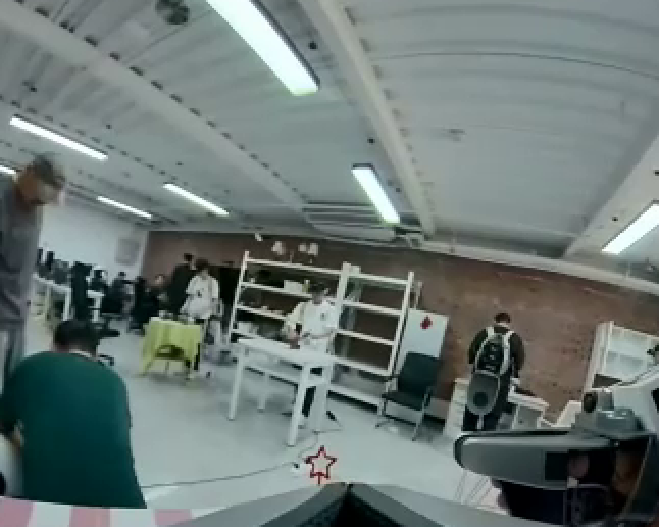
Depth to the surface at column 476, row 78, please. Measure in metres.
1.88 m.
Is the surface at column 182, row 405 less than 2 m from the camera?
No.
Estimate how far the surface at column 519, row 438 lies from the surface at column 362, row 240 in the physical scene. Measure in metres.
4.79 m.
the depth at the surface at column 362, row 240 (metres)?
4.93 m.
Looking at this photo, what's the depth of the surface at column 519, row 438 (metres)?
0.18 m.
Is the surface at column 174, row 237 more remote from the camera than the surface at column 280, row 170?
Yes.
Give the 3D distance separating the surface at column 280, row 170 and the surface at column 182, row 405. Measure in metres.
3.09 m.
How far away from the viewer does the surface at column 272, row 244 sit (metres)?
5.28 m.
